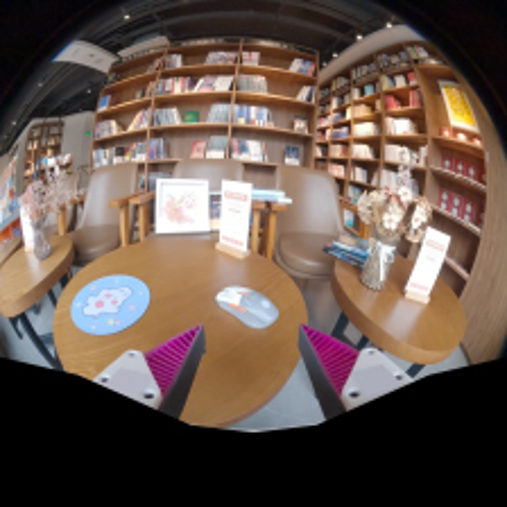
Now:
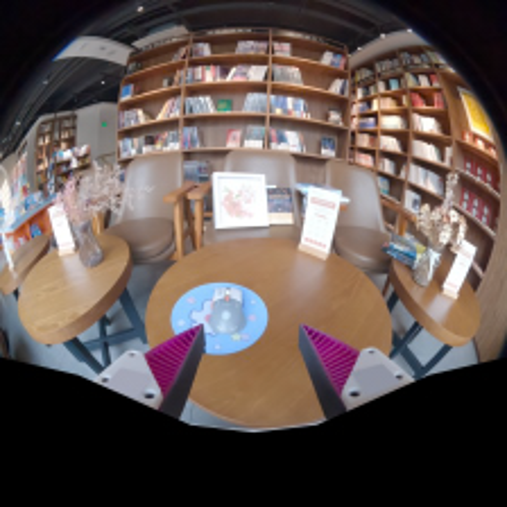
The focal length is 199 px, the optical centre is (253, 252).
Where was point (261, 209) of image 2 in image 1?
[202, 215]
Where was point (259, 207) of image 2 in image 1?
[200, 212]
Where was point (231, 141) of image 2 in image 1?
[196, 152]
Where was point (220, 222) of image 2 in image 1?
[160, 228]
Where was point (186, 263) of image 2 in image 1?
[106, 258]
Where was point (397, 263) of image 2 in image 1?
[340, 264]
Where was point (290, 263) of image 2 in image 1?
[200, 261]
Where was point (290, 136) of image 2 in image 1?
[252, 146]
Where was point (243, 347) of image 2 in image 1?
[112, 331]
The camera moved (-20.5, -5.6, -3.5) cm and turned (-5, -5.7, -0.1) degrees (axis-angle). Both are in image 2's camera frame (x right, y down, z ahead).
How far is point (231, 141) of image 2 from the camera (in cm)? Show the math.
Match in image 1: (196, 152)
Lens distortion: too large to triangulate
Estimated depth ~ 192.5 cm
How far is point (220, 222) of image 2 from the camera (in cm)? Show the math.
Match in image 1: (160, 228)
Lens distortion: too large to triangulate
Estimated depth ~ 97.4 cm
